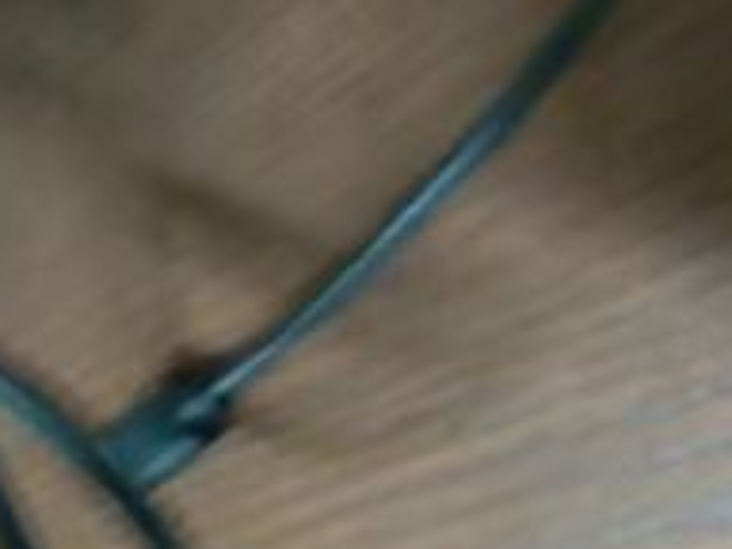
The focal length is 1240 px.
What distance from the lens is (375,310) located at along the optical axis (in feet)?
0.656

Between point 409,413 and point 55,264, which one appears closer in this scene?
point 409,413

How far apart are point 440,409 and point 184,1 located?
3.36 inches

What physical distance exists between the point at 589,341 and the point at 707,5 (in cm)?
4.7

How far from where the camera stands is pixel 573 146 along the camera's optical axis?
184 mm

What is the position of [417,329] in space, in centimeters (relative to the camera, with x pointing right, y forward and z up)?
(0.7, 19.6, -0.9)

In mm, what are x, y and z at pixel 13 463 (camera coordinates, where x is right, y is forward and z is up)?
(-71, 241, -38)

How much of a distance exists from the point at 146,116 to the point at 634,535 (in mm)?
110

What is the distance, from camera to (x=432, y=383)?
0.195 metres

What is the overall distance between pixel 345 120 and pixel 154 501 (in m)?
0.077

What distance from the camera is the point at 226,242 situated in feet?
0.705

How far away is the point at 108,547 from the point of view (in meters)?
0.229

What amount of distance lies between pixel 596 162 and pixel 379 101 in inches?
1.44

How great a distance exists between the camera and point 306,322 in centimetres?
20.7

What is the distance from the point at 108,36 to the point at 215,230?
0.148ft

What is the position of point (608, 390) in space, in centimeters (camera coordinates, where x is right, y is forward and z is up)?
(3.2, 18.2, -1.6)

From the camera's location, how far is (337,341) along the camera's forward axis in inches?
8.02

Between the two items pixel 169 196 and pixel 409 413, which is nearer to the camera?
pixel 409 413

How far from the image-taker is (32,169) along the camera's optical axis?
0.786 ft

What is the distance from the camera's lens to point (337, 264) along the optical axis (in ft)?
0.668
